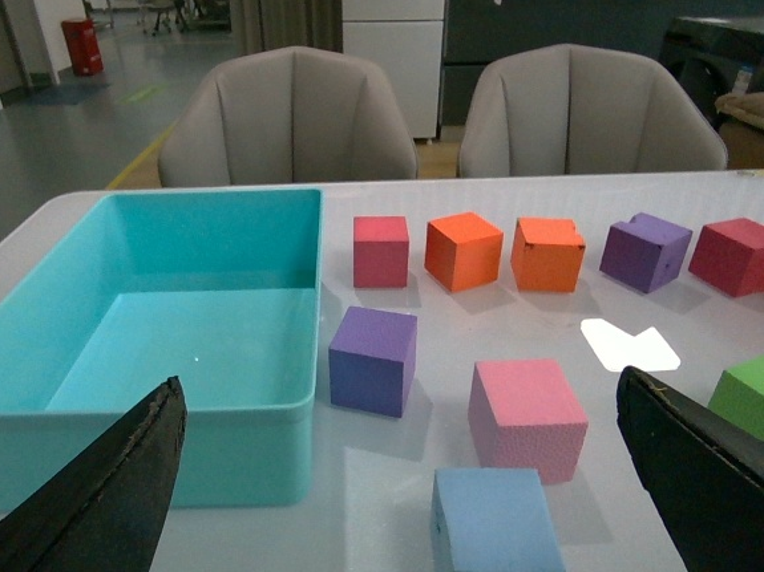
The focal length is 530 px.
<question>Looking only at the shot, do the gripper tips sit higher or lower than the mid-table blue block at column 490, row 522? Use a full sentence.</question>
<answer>In the shot, the gripper tips appear higher than the mid-table blue block at column 490, row 522.</answer>
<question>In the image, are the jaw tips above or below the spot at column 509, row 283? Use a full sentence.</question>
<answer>In the image, the jaw tips are below the spot at column 509, row 283.</answer>
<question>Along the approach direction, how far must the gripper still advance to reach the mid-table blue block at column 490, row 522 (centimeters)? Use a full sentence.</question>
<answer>The mid-table blue block at column 490, row 522 lies ahead of the gripper tips, along the gripper axis, by 9.3 centimeters.</answer>
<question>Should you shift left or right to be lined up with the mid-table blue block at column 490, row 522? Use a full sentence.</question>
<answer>To center on the mid-table blue block at column 490, row 522, the arm must translate right.</answer>
